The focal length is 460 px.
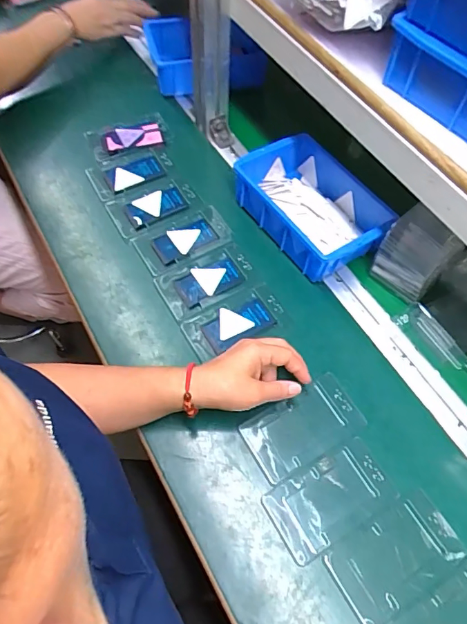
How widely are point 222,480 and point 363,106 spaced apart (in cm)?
41.5

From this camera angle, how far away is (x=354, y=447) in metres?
0.502

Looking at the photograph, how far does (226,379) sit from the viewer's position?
0.468 metres

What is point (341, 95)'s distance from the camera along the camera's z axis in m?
0.488

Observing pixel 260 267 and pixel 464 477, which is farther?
pixel 260 267

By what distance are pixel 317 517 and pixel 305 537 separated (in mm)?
22

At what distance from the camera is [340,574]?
1.469 ft

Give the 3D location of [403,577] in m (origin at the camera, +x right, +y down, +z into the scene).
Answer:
(0.165, 0.257, 0.445)

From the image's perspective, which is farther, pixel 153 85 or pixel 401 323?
pixel 153 85

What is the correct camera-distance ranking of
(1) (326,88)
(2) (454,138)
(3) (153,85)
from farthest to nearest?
1. (3) (153,85)
2. (1) (326,88)
3. (2) (454,138)

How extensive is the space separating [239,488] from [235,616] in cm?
11.3

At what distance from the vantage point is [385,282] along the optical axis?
0.625 metres

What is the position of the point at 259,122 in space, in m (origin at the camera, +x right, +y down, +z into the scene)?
(0.051, -0.376, 0.913)

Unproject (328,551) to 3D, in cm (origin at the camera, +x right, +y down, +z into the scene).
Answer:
(9.4, 23.6, 45.5)

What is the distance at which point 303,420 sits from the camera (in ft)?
1.708

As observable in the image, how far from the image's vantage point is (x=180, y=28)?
32.70 inches

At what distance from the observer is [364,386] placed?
54.1cm

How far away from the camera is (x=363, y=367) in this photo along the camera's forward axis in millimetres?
557

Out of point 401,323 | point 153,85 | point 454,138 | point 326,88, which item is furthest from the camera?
point 153,85

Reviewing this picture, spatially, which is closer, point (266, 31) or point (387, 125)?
point (387, 125)

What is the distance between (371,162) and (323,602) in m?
0.725

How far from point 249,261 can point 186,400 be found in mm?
238

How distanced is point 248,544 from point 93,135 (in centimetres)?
62.5
